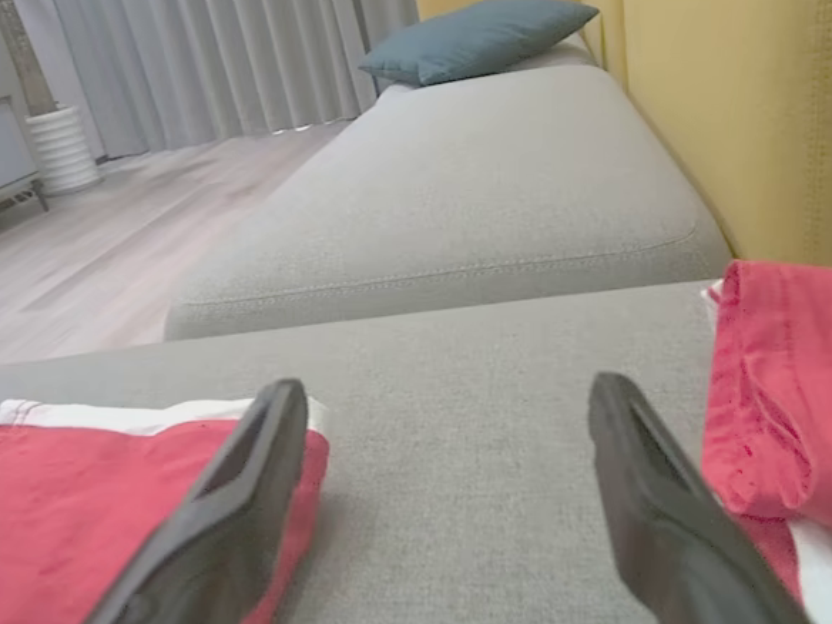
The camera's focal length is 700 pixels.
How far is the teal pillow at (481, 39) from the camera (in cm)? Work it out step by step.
Physical size ≈ 54.6 cm
Endpoints: (374, 75), (583, 5)
Apparent size = √((583 − 374)² + (75 − 5)²) = 220 px
Distance from the camera = focal length × physical size ÷ apparent size = 700 × 54.6 ÷ 220 = 173.7 cm
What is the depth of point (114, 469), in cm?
26.1
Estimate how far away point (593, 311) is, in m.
0.408
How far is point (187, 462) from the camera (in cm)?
25.2
